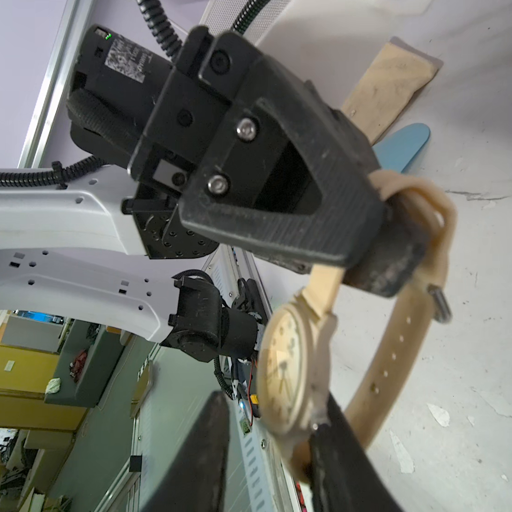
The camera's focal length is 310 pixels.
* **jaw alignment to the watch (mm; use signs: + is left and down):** -7, -27
